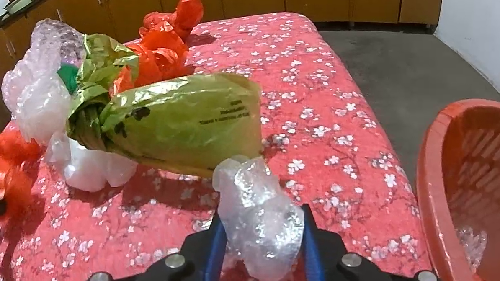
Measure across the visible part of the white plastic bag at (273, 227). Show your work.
True size ≈ 3.1 cm
Endpoints: (228, 241), (303, 219)
Size in pixels = sqrt((303 - 228)^2 + (241 - 219)^2) = 78 px
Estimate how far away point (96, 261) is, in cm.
12.7
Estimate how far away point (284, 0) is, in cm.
136.4
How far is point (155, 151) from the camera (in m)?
0.123
